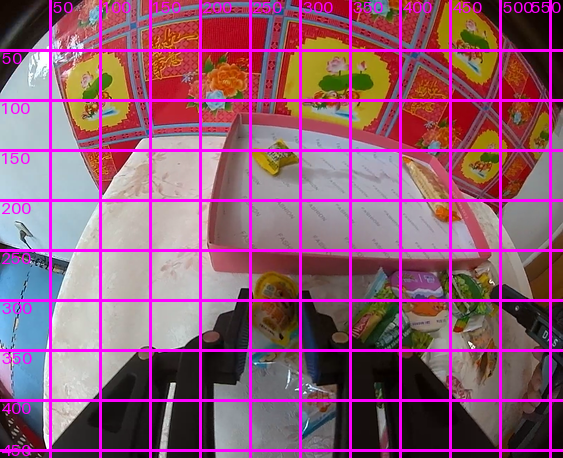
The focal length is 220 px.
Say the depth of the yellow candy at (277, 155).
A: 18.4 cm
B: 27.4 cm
A
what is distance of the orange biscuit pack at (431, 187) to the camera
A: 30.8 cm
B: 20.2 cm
B
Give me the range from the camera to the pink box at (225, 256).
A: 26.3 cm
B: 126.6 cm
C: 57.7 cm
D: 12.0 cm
D
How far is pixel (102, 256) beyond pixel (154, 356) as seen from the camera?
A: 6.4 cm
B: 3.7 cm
A
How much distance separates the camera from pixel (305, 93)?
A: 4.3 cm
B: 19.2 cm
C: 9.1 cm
B
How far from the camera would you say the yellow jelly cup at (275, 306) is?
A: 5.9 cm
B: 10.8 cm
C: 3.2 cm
B
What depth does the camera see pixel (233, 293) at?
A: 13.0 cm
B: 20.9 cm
A
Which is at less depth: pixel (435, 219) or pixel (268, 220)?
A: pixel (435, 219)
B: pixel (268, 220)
B
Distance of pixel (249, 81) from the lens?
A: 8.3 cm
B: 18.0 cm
B
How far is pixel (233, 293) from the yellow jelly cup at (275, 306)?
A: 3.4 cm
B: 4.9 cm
A
